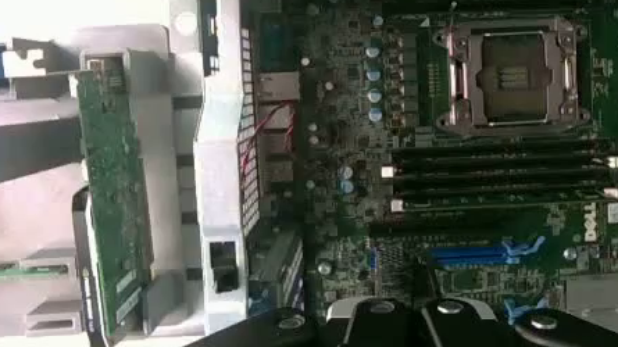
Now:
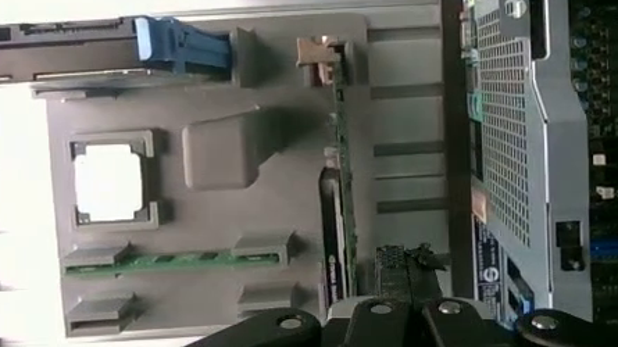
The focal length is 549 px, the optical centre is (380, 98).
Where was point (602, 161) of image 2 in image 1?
[390, 174]
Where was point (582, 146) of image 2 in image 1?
[234, 165]
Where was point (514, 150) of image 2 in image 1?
hidden
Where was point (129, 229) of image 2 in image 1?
out of view
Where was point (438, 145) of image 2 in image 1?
hidden
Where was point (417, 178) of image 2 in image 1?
hidden
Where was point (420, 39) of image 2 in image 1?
hidden
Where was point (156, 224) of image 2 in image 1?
out of view
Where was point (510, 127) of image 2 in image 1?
hidden
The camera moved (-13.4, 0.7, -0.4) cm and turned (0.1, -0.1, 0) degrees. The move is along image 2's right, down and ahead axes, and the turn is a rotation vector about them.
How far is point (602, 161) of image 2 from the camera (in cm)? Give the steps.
Same point in image 1: (390, 174)
Lens distortion: small
Without the rotation = (390, 174) rotated by (-0.1, 0.1, 0) degrees = (391, 175)
Parallax in x = 391 - 602 = -211 px
Pixels from centre = 391 - 380 = 11 px
Depth = (focal length * move right - pixels from centre * move ahead) / parallax = (549 * (-13.4) - 11 * (-0.4)) / (-211) = (-7356.6 - (-4.4)) / (-211) = -7352.2 / (-211) = 34.8 cm
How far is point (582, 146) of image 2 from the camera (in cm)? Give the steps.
Same point in image 1: (234, 165)
Lens distortion: small
Without the rotation = (234, 165) rotated by (-0.1, 0.1, 0) degrees = (235, 166)
Parallax in x = 235 - 582 = -347 px
Pixels from centre = 235 - 380 = -145 px
Depth = (focal length * move right - pixels from centre * move ahead) / parallax = (549 * (-13.4) - (-145) * (-0.4)) / (-347) = (-7356.6 - 58) / (-347) = -7414.6 / (-347) = 21.4 cm
